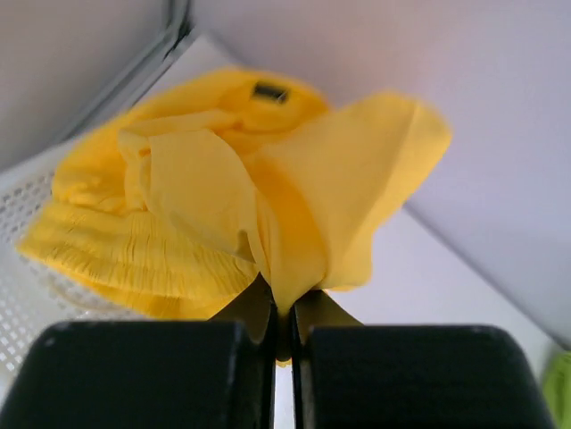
[INFO] depth reading for pixel 435,83 (cm): 35.0
[INFO] pixel 106,99 distance from viewpoint (cm): 42.1
[INFO] pixel 324,63 vs pixel 434,207 closest: pixel 324,63
